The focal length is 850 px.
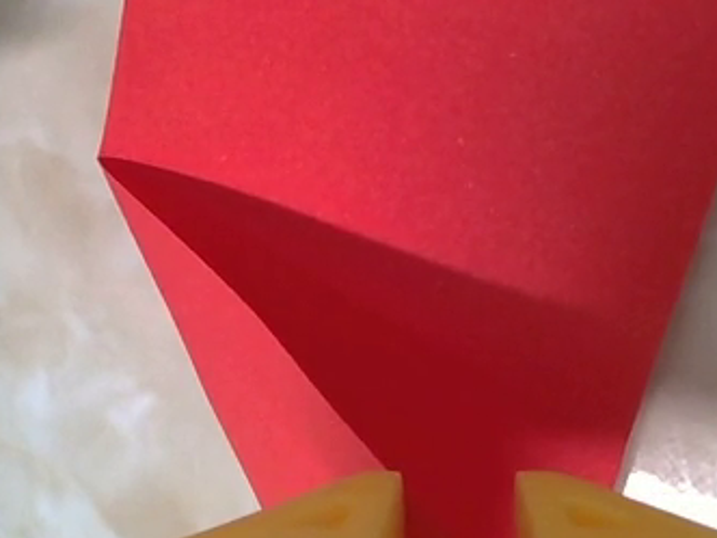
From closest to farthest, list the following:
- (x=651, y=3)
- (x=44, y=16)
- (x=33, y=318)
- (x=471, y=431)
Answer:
(x=651, y=3)
(x=471, y=431)
(x=44, y=16)
(x=33, y=318)

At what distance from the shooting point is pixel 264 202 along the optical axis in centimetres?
13.6

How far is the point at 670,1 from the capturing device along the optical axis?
0.09 m

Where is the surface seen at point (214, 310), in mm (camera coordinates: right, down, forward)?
(-23, 6, 143)

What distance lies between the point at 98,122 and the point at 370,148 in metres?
0.06

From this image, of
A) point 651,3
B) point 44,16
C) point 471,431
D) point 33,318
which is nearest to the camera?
point 651,3

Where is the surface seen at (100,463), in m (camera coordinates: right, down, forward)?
(-0.051, 0.038, 0.179)

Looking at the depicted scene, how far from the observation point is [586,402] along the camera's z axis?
11.2 centimetres

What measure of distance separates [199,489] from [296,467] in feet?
0.11

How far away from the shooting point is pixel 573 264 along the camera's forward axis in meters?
0.11

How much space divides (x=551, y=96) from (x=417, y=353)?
0.04 m

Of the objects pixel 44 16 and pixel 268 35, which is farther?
pixel 44 16

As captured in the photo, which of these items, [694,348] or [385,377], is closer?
[694,348]

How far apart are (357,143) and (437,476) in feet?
0.16

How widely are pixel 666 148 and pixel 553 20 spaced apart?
2.1 cm

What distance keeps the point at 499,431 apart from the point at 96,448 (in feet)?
0.31

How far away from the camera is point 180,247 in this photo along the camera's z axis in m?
0.14

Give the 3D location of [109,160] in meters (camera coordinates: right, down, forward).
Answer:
(-0.044, -0.020, 0.157)

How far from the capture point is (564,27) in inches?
3.97

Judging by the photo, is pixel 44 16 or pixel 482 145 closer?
pixel 482 145

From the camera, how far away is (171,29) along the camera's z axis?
0.466 feet

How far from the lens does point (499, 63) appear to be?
0.11 m

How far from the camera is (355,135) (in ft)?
0.40
